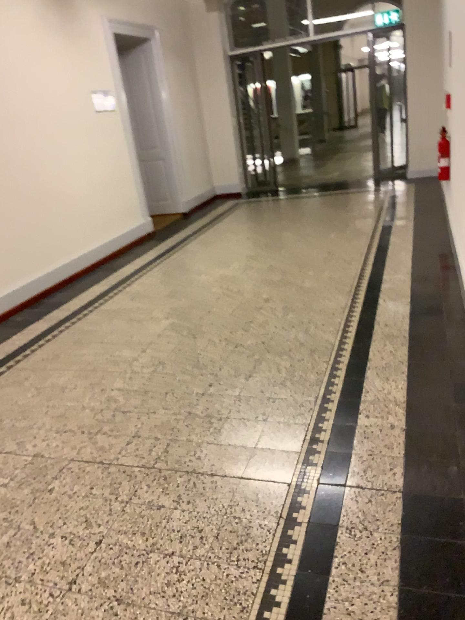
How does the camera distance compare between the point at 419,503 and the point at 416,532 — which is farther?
the point at 419,503

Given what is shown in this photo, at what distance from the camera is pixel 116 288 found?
472 centimetres

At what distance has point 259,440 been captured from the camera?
7.47 feet

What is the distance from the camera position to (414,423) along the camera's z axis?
2225 millimetres

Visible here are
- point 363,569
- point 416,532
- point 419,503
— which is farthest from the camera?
point 419,503

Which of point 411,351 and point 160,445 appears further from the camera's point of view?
point 411,351

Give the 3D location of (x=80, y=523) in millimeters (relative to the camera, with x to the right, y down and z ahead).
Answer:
(-565, 821, 1940)

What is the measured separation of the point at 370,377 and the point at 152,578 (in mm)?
1478

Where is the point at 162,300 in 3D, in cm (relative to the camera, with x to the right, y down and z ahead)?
(-56, -2, 420)

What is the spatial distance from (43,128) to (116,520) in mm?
3978

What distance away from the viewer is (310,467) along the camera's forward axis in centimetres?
207

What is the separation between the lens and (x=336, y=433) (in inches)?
89.6

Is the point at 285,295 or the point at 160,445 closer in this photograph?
the point at 160,445

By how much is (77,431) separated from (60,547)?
2.46 feet

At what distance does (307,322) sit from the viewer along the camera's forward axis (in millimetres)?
3410

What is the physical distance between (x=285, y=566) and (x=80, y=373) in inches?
75.6

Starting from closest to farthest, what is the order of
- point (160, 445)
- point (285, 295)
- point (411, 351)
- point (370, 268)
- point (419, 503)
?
point (419, 503)
point (160, 445)
point (411, 351)
point (285, 295)
point (370, 268)

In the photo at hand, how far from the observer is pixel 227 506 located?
192cm

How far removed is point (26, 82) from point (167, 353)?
298 centimetres

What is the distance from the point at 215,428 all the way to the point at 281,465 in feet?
1.37

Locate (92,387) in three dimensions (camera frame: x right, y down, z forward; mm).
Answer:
(-794, 480, 2959)

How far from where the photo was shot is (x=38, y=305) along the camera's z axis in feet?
14.8

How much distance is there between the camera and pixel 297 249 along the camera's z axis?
16.3 feet
